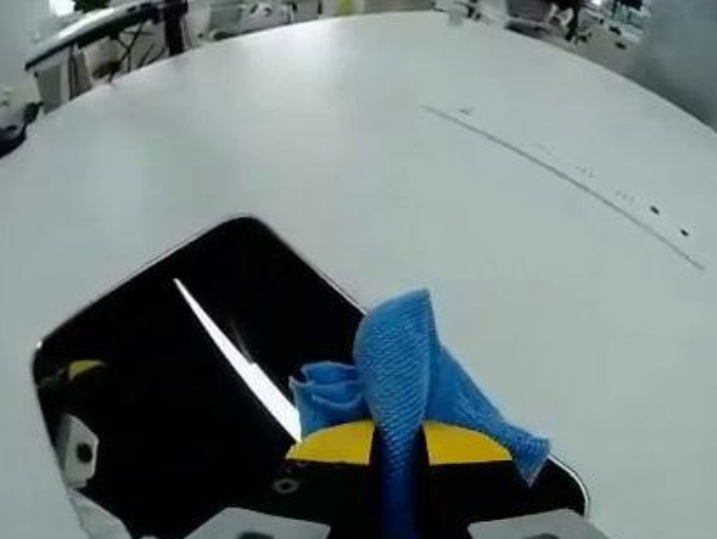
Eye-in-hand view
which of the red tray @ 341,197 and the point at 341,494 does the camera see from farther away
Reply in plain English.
I don't see the red tray anywhere in the frame.

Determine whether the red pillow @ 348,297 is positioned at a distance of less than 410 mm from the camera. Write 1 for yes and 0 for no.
No red pillow in view, so I can't say.

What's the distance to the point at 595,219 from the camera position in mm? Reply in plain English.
In camera coordinates, the point at 595,219 has a depth of 224 mm.

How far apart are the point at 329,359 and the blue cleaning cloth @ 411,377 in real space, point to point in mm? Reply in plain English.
A string stretched from the point at 329,359 to the blue cleaning cloth @ 411,377 would measure 45 mm.

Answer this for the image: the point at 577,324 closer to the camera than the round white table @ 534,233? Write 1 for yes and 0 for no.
1

